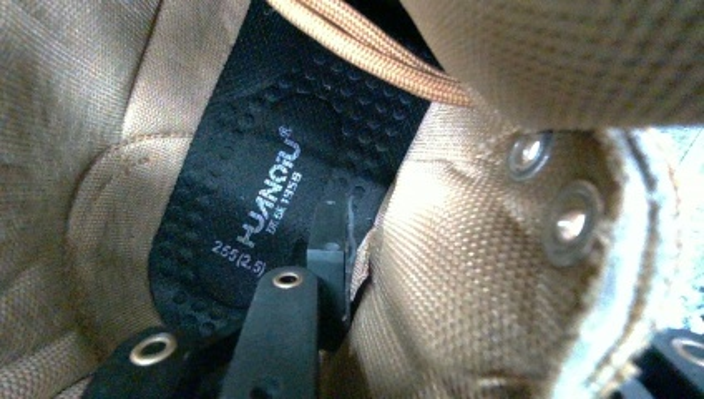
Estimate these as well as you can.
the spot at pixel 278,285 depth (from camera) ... 76 millimetres
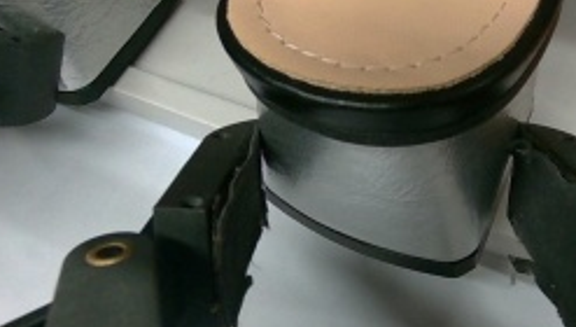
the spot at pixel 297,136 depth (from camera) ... 77 millimetres
